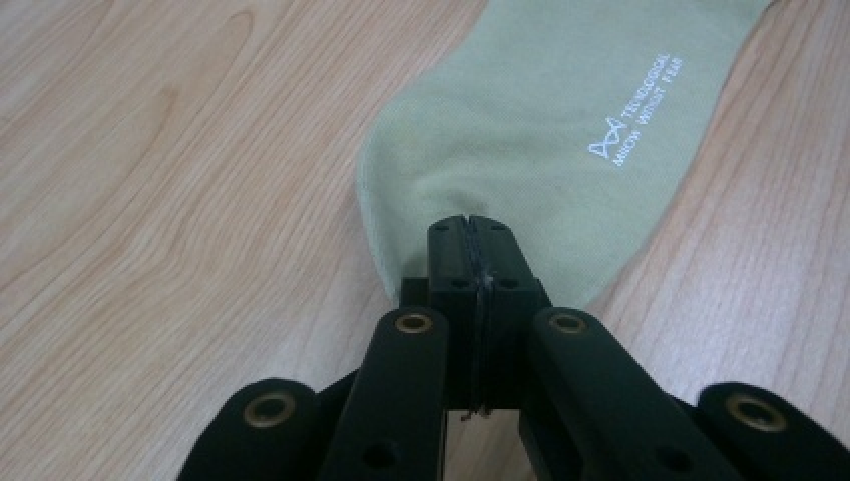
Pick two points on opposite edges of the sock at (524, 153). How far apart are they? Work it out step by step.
Actual size: about 9.0 cm
Endpoints: (361, 153), (694, 153)
Apparent size = 694 - 361 = 333 px
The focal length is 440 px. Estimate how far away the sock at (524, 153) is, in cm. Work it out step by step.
Depth = focal length * actual size / apparent size = 440 * 9.0 / 333 = 11.9 cm
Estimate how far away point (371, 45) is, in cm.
15.1
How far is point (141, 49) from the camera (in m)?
0.169
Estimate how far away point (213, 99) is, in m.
0.152
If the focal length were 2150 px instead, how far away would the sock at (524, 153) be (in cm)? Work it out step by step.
Depth = focal length * actual size / apparent size = 2150 * 9.0 / 333 = 58.1 cm
